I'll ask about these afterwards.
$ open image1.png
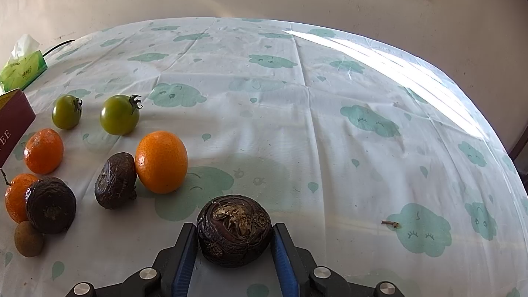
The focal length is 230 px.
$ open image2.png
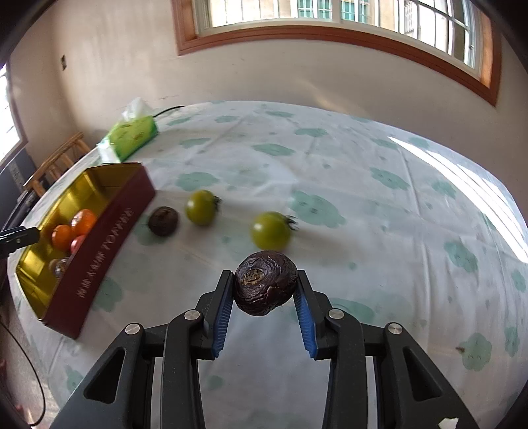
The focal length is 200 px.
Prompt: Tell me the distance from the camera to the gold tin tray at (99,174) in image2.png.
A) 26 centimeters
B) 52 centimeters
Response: A

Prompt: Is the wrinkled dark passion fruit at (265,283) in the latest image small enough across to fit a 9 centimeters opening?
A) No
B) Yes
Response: B

